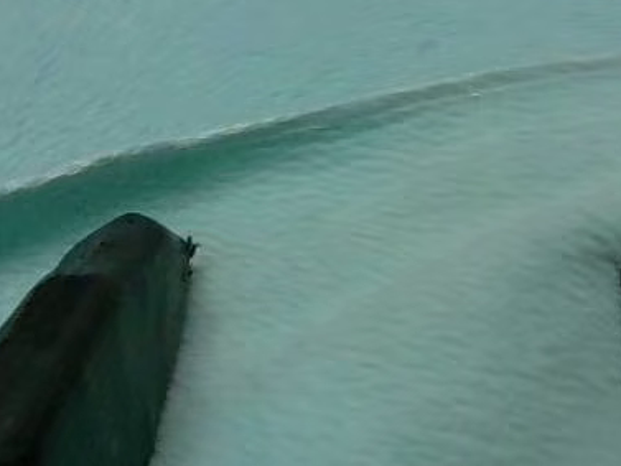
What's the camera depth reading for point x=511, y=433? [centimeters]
Approximately 8.3 centimeters.
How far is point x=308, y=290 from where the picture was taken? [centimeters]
It's about 9.7 centimeters away.
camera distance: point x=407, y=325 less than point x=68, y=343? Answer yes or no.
No.
